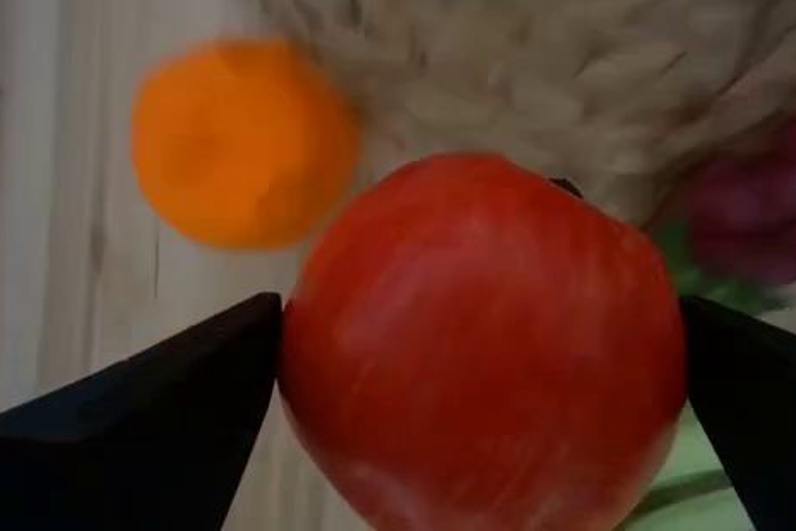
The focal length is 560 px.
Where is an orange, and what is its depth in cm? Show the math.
Pixel: (242, 144)
Edges: (246, 40), (246, 249)
Apparent size = 249 − 40 = 209 px
Actual size ≈ 6.5 cm
Depth = focal length × actual size / apparent size = 560 × 6.5 / 209 = 17.4 cm
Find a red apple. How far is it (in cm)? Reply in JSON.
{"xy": [483, 341], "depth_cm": 7.7}
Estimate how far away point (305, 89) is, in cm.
17.0
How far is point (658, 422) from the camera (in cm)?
8.5
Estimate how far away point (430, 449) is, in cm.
7.8
